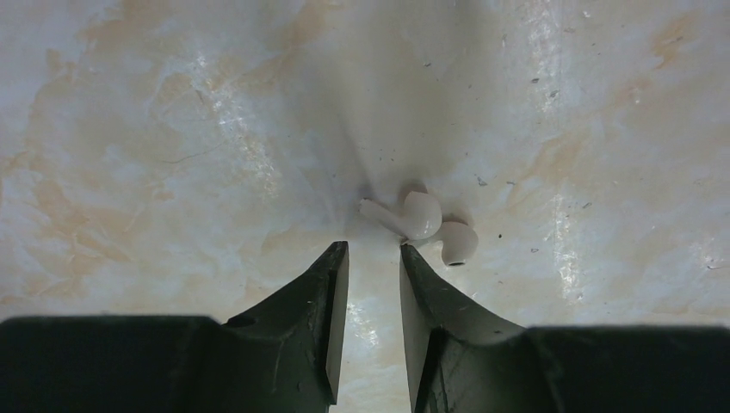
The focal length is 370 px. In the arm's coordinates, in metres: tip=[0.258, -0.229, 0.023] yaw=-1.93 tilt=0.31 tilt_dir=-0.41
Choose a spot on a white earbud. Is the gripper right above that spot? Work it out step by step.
White earbud: at (417, 224)
Spot straight below the gripper: (370, 237)
Error right in the picture ~ 0.018 m
Error up in the picture ~ 0.011 m
Picture right, in the arm's axes = (cos(yaw), sin(yaw)) = (cos(-1.93), sin(-1.93)) = (-0.352, -0.936)
Picture up, in the arm's axes = (-sin(yaw), cos(yaw)) = (0.936, -0.352)
Move = error right * picture right + error up * picture up = 0.018 * (-0.352, -0.936) + 0.011 * (0.936, -0.352) = (0.004, -0.021) m
Goal = tip + move = (0.258, -0.229) + (0.004, -0.021) = (0.262, -0.250) m
Distance to move = sqrt(0.004**2 + (-0.021)**2) = 0.021 m
Lined up (within 0.02 m)? 0.021 >= 0.02, so no
